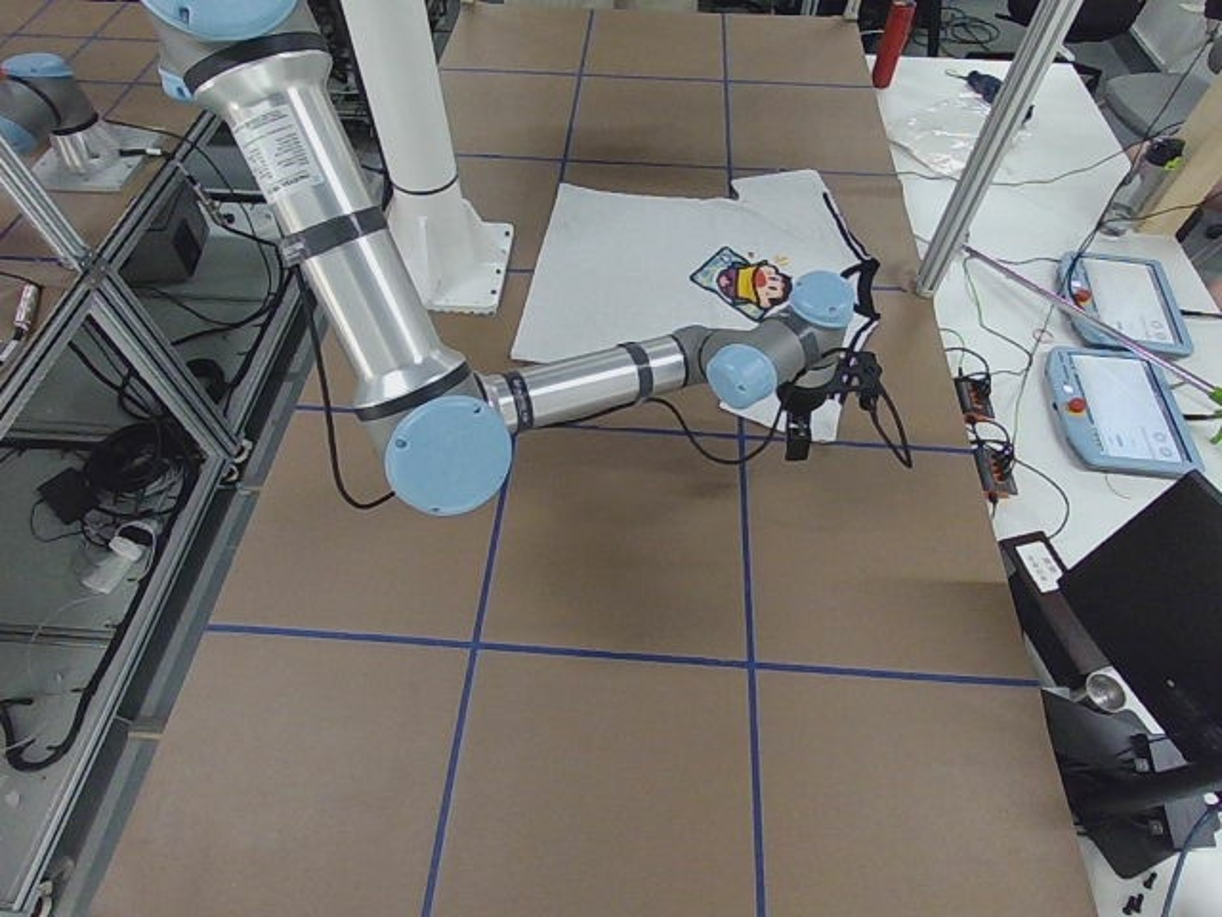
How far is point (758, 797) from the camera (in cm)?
90.9
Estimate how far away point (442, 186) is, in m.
1.28
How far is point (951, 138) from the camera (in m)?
1.94
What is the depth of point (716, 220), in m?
1.58
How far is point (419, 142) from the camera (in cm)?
119.4
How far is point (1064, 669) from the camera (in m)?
1.07
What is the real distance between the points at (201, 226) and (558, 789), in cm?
252.5
